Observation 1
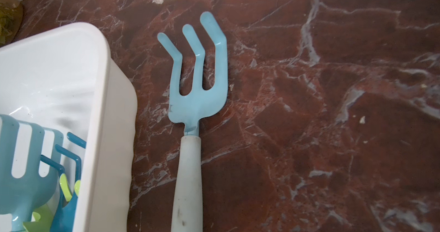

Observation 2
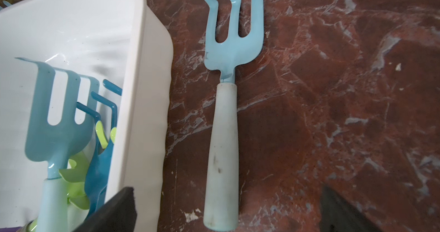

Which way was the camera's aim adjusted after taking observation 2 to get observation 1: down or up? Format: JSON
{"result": "up"}
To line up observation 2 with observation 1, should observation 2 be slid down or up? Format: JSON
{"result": "down"}
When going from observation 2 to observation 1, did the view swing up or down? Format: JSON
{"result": "up"}
